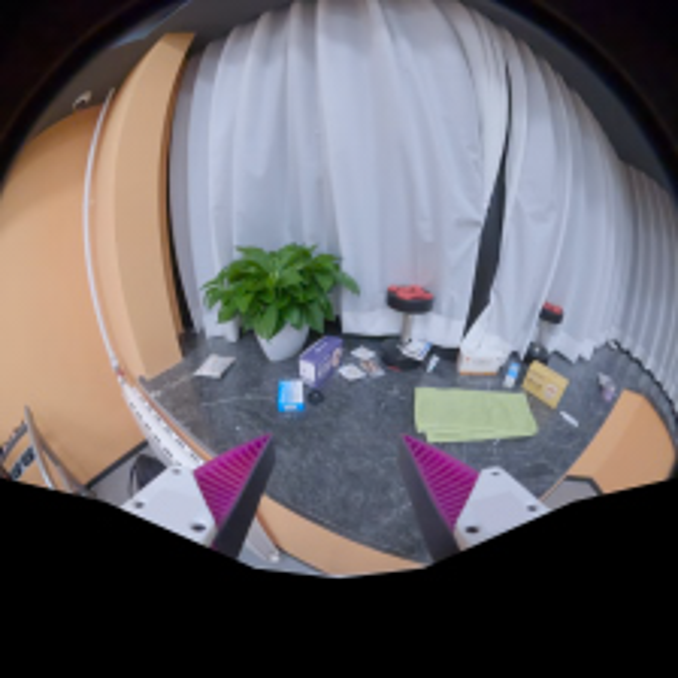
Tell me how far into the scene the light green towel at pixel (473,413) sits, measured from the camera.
In camera coordinates, the light green towel at pixel (473,413) has a depth of 68.0 centimetres.
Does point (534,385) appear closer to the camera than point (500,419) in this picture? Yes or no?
No
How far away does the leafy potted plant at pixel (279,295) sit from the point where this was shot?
The leafy potted plant at pixel (279,295) appears at a camera distance of 73.3 centimetres.
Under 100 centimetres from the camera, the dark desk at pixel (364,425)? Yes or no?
Yes
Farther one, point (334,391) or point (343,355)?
Seen from the camera, of point (334,391) and point (343,355) the further one is point (343,355).
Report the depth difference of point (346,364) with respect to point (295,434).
Relative to point (295,434), point (346,364) is further back by 28.8 centimetres.
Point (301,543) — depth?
From the lens, point (301,543) is about 63.5 centimetres away.
